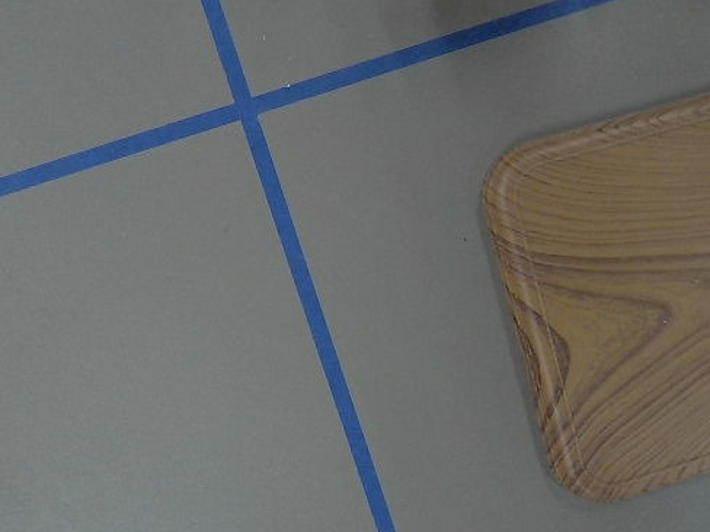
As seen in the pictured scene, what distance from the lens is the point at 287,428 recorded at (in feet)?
1.314

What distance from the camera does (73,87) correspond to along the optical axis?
37.1 cm

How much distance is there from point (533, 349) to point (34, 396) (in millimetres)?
293

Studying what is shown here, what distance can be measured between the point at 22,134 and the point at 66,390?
148 millimetres

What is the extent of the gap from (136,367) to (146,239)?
75 mm

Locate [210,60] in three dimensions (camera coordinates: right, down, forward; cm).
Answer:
(-8.2, -11.7, 37.9)

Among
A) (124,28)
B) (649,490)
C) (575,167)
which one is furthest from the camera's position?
(649,490)

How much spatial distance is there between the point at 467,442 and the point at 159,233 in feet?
0.729

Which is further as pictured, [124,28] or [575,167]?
[575,167]

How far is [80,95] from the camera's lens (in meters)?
0.371

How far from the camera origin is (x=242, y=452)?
398 millimetres

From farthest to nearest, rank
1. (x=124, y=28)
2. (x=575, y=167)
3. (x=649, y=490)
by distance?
1. (x=649, y=490)
2. (x=575, y=167)
3. (x=124, y=28)

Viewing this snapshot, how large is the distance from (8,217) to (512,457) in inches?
12.96

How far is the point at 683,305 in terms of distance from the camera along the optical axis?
0.414 m

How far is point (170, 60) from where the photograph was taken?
14.81 inches

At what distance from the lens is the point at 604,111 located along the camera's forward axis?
0.409 metres

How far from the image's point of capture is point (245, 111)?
38.4 centimetres

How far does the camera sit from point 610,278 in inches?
16.03

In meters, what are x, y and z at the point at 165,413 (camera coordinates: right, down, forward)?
(-0.111, 0.087, 0.391)

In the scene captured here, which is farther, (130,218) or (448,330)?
(448,330)

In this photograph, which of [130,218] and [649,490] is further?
[649,490]

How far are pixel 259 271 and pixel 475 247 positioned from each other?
0.421ft

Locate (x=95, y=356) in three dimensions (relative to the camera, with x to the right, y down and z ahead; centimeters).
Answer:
(-15.0, 5.3, 38.4)
